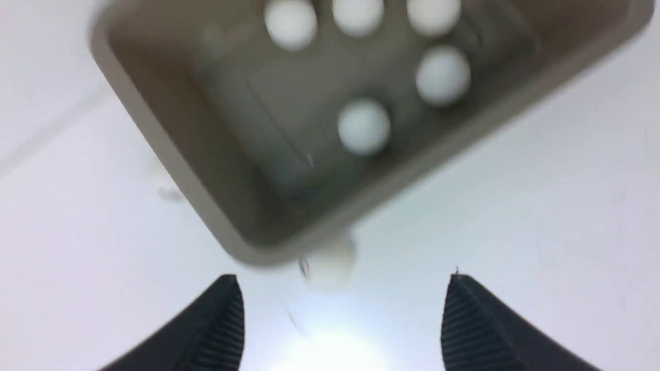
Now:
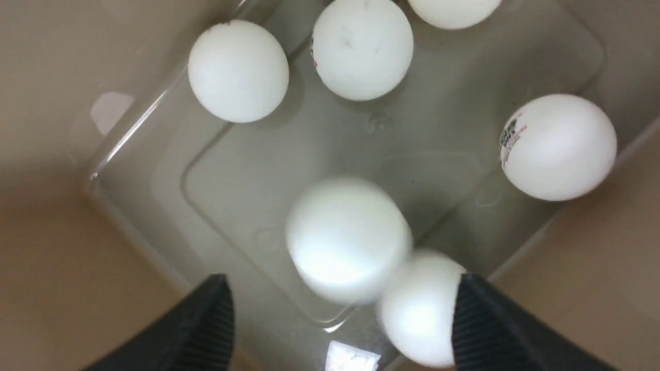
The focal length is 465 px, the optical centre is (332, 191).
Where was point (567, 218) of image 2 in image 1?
[459, 118]
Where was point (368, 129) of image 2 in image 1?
[363, 56]
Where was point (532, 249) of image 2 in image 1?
[439, 132]
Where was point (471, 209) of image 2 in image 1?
[410, 107]
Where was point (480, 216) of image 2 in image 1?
[414, 111]
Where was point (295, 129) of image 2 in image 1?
[323, 51]
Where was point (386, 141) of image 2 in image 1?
[372, 64]
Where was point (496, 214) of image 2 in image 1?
[423, 111]
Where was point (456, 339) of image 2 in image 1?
on the gripper
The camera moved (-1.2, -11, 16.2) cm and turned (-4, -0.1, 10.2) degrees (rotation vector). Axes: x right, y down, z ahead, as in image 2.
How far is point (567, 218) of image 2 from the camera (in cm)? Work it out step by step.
Same point in image 1: (459, 118)
Lens distortion: small
Corrected for the turn = (459, 118) rotated by (4, 0.1, -10.2) degrees = (444, 63)
Parallax in y = 63 − 218 = -155 px
Pixels from centre = 63 − 191 = -128 px
Depth = (focal length × move down − pixels from centre × move ahead) / parallax = (465 × (-11) − (-128) × 16.2) / (-155) = (-5115 − (-2073.6)) / (-155) = -3041.4 / (-155) = 19.6 cm
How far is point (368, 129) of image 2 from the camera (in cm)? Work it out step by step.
Same point in image 1: (363, 56)
Lens distortion: small
Corrected for the turn = (363, 56) rotated by (4, 0.1, -10.2) degrees = (337, 17)
Parallax in y = 17 − 129 = -112 px
Pixels from centre = 17 − 191 = -174 px
Depth = (focal length × move down − pixels from centre × move ahead) / parallax = (465 × (-11) − (-174) × 16.2) / (-112) = (-5115 − (-2818.8)) / (-112) = -2296.2 / (-112) = 20.5 cm
